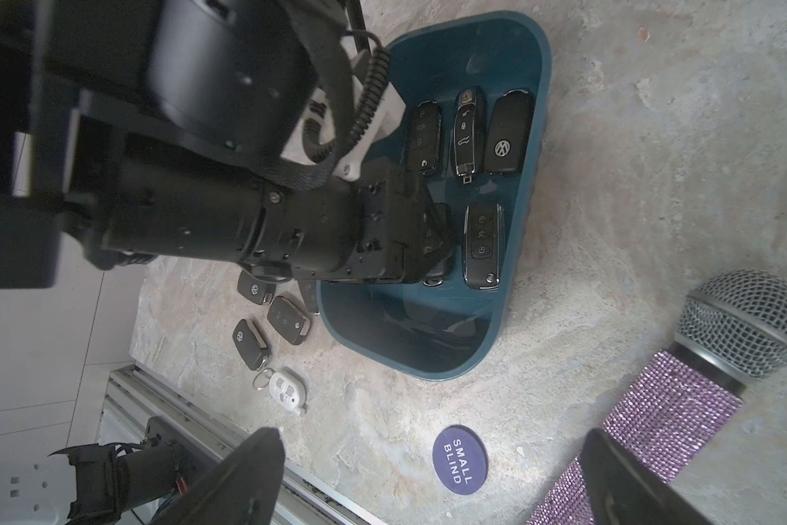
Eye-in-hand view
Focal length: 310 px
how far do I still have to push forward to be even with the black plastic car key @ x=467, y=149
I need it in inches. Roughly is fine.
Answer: Roughly 9 in
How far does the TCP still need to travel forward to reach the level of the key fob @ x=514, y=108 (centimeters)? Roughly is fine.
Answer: Roughly 22 cm
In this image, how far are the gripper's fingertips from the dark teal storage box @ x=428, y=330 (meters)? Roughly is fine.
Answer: Roughly 0.19 m
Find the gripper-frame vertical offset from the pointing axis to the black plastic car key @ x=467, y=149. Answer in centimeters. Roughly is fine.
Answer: Up by 5 cm
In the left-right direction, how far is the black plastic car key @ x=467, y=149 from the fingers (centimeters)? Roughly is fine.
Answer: Right by 3 cm
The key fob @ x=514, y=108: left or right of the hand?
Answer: Right
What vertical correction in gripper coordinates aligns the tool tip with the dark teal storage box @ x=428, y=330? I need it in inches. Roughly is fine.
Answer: Down by 4 in
